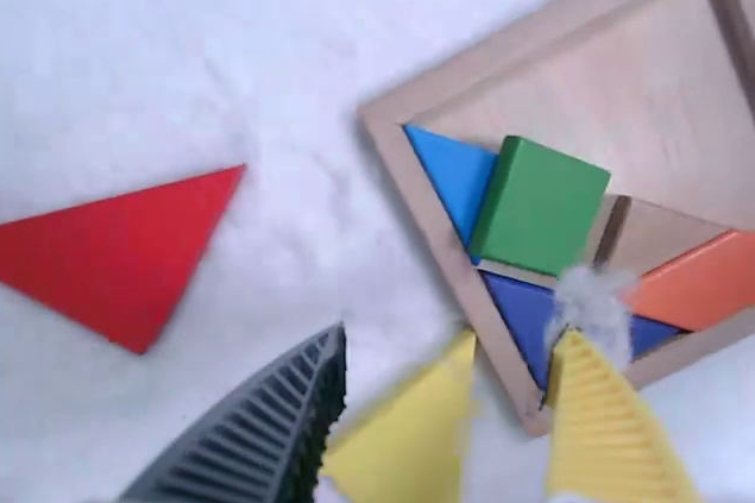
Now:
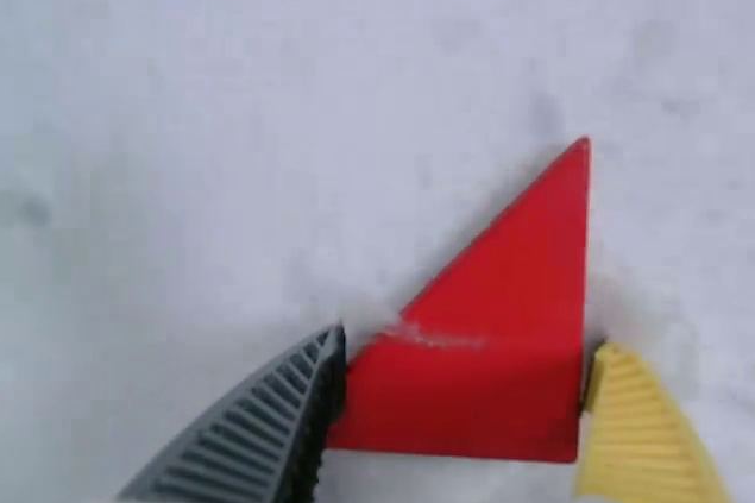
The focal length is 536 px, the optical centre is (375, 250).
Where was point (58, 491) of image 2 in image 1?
out of view
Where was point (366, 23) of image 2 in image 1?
out of view
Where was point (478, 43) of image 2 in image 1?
out of view
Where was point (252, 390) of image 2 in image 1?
on the gripper
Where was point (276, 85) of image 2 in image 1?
out of view
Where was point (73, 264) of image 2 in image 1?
out of view
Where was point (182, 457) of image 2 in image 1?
on the gripper
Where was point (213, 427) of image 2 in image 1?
on the gripper
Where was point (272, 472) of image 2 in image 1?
on the gripper
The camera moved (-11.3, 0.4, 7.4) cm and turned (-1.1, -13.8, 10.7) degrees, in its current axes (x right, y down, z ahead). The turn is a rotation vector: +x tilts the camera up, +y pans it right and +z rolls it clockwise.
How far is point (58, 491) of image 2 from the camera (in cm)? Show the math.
Match in image 1: out of view, so can't triangulate
Estimated depth ≈ 15.4 cm
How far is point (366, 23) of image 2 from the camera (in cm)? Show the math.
Match in image 1: out of view, so can't triangulate
Estimated depth ≈ 11.4 cm
